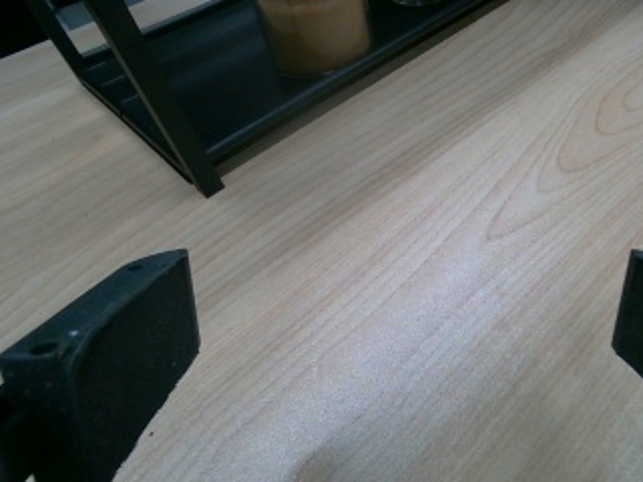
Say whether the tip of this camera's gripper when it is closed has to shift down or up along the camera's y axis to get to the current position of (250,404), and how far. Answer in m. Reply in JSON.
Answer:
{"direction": "down", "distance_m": 0.036}

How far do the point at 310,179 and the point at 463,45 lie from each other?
0.431ft

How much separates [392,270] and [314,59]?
11.9cm

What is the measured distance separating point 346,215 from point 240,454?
3.36 inches

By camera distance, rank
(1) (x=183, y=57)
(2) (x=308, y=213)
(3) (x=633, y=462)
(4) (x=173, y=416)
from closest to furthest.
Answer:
1. (3) (x=633, y=462)
2. (4) (x=173, y=416)
3. (2) (x=308, y=213)
4. (1) (x=183, y=57)

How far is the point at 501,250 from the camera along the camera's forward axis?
13.2 cm

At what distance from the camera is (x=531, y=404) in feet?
0.323

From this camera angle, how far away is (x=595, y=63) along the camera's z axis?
0.195 metres

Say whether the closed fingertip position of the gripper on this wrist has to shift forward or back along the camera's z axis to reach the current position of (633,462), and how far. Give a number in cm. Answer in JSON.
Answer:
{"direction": "back", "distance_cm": 2.7}

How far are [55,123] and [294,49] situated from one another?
0.153m

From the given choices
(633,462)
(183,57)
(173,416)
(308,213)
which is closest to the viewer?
(633,462)

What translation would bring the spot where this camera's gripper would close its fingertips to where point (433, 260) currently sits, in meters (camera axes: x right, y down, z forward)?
(0.016, -0.002, 0.024)

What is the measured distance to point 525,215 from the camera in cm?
14.0

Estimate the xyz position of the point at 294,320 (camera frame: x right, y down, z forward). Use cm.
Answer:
(-0.8, 2.4, 13.3)

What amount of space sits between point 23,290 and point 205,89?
12.1 centimetres

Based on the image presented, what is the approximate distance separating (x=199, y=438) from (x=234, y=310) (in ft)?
0.130

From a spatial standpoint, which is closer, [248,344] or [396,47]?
[248,344]

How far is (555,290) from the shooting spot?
118 millimetres

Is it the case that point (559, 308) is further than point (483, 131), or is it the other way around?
point (483, 131)

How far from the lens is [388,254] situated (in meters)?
0.143

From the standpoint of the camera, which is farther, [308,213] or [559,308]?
[308,213]

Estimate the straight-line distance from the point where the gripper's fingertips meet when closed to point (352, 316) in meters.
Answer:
0.024

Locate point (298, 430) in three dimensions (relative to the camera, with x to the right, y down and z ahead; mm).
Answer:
(-6, 47, 109)

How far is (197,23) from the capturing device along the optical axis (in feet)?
0.999

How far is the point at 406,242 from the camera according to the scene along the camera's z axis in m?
0.144

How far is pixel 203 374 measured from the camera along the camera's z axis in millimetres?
127

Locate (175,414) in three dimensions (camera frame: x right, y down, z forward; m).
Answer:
(-0.039, 0.047, 0.120)
